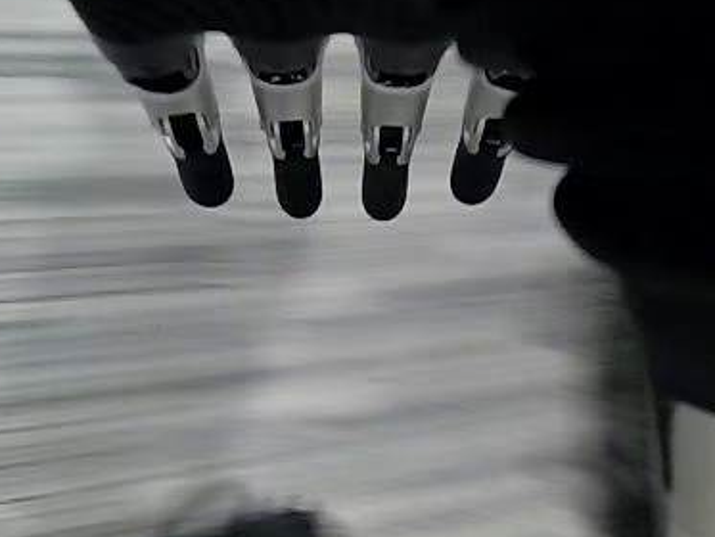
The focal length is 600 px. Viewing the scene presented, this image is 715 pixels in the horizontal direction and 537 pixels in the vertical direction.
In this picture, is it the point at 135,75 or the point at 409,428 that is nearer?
the point at 135,75

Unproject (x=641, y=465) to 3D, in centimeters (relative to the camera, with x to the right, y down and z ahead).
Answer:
(33.3, 23.0, 67.2)

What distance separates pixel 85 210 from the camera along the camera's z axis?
616 mm

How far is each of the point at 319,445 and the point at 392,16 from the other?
0.573 metres

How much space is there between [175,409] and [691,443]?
561 millimetres

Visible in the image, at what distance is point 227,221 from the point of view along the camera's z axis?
0.637m

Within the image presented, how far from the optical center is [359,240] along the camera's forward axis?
2.162 ft

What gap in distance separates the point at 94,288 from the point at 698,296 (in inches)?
24.04

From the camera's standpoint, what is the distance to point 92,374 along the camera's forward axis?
0.583 meters

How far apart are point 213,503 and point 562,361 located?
41.2 centimetres

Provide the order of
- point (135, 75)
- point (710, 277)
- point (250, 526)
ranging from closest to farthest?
1. point (710, 277)
2. point (135, 75)
3. point (250, 526)

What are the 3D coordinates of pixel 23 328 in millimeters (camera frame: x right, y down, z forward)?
(-317, 59, 583)

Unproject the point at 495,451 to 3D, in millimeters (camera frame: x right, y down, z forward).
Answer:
(153, 203, 641)

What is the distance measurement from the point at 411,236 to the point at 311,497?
0.983ft

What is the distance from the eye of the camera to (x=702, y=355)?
0.074 meters

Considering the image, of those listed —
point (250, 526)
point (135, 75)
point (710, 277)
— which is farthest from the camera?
point (250, 526)

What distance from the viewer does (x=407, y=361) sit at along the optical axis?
0.641 m

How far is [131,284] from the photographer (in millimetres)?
607

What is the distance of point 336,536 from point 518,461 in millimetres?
218

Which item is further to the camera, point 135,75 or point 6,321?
point 6,321

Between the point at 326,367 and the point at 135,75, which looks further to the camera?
the point at 326,367

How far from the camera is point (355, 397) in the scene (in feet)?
2.042

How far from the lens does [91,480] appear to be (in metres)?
0.562
